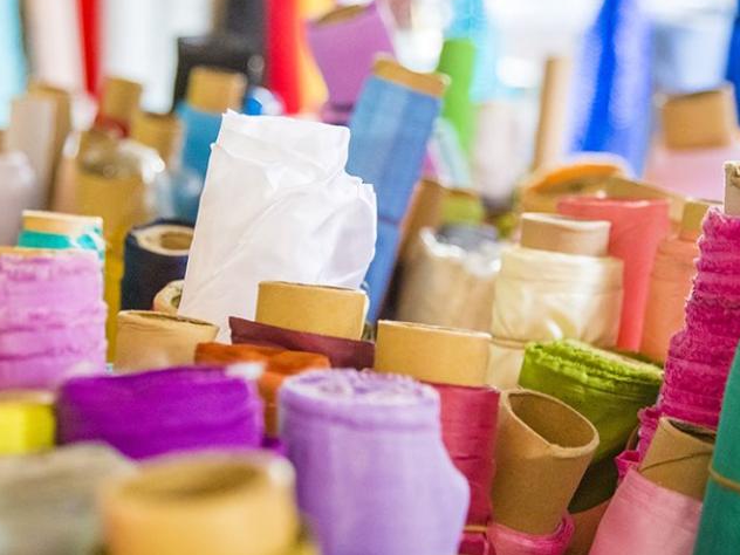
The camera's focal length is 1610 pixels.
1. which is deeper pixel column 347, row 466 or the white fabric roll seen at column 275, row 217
the white fabric roll seen at column 275, row 217
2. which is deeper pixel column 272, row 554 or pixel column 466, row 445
pixel column 466, row 445
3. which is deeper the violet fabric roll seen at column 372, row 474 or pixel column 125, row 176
pixel column 125, row 176
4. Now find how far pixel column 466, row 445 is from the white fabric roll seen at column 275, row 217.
0.268m
